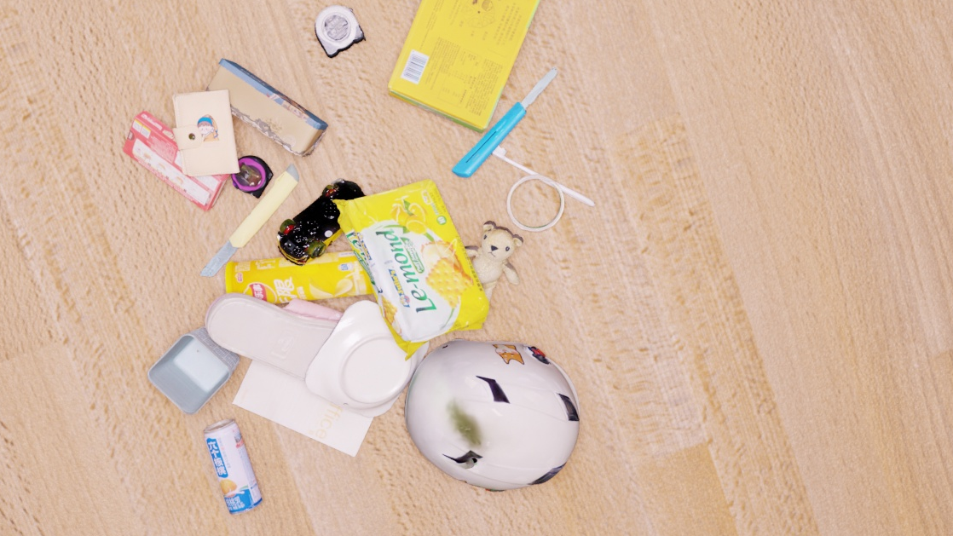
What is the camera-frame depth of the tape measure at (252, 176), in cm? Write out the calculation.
Edges: (237, 161), (272, 177)
Physical span across the line of sight ≈ 5.6 cm
Apparent span = √((272 - 237)² + (177 - 161)²) = 38 px
Focal length ≈ 780 px
Distance = focal length × physical span / apparent span = 780 × 5.6 / 38 = 114.9 cm
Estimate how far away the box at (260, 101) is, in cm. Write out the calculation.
Edges: (214, 75), (317, 143)
Physical span across the line of sight ≈ 17.8 cm
Apparent span = √((317 - 214)² + (143 - 75)²) = 123 px
Distance = focal length × physical span / apparent span = 780 × 17.8 / 123 = 112.9 cm
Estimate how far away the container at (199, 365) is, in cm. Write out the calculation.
Edges: (217, 344), (166, 397)
Physical span across the line of sight ≈ 10.7 cm
Apparent span = √((217 - 166)² + (397 - 344)²) = 74 px
Distance = focal length × physical span / apparent span = 780 × 10.7 / 74 = 112.8 cm
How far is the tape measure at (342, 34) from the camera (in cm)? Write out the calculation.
Edges: (325, 7), (348, 47)
Physical span across the line of sight ≈ 6.8 cm
Apparent span = √((348 - 325)² + (47 - 7)²) = 46 px
Distance = focal length × physical span / apparent span = 780 × 6.8 / 46 = 115.3 cm
